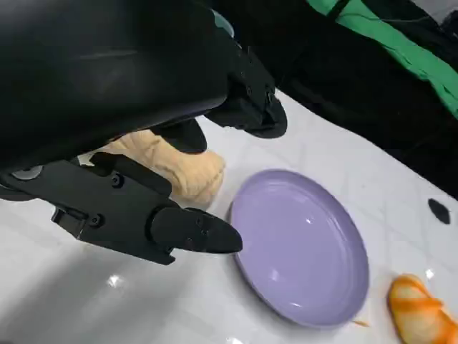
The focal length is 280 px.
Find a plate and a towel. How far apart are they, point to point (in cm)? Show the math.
Plate: pixel (301, 247), depth ≈ 34.9 cm
Towel: pixel (172, 166), depth ≈ 28.7 cm
Offset in the image plane ≈ 17.7 cm
Depth offset = 34.9 - 28.7 = 6.2 cm
Total distance = √(offset in the image plane² + depth offset²) = √(17.7² + 6.2²) = 18.8 cm
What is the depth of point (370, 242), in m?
0.41
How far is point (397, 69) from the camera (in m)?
0.71
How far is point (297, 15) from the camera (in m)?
0.73
